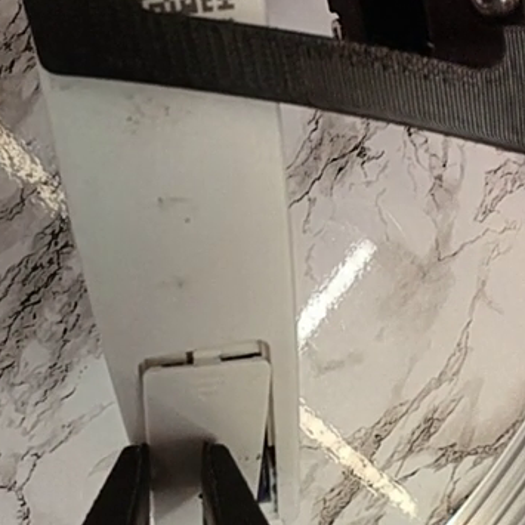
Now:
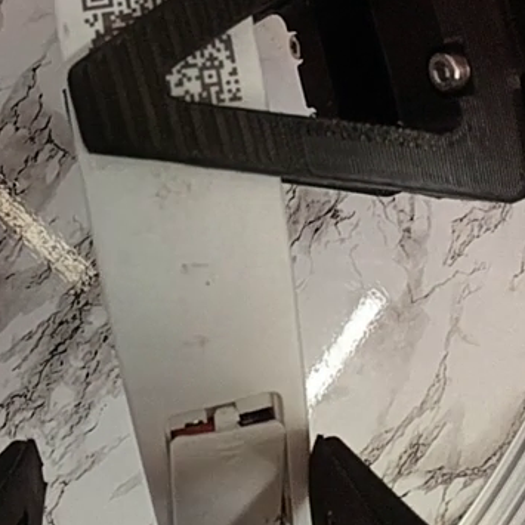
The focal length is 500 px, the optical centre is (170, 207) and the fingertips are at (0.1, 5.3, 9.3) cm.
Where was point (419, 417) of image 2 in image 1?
[436, 390]
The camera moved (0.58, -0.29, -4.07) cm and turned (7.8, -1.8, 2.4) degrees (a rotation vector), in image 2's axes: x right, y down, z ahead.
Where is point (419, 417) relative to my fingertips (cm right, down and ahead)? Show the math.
Match in image 1: (436, 390)
Lens distortion: large, but it has little effect on this depth
With the camera's turn undone = (436, 390) rotated by (-7.8, 1.8, -2.4) degrees = (483, 463)
Shift in x = 483 - 419 = 64 px
Pixels from centre = 483 - 170 = 313 px
Depth = (focal length * move right - pixels from centre * move ahead) / shift = (500 * 0.58 - 313 * (-4.07)) / 64 = (290 - (-1273.91)) / 64 = 1563.91 / 64 = 24.4 cm
Right of the camera ~ 14.2 cm
Down from the camera ~ 12.0 cm
From the fingertips = (right, down, depth) - fingertips = (14.2, 12.0, 24.4) - (0.1, 5.3, 9.3) = (14.1, 6.7, 15.1) cm
Is that point where the fingertips would close? no
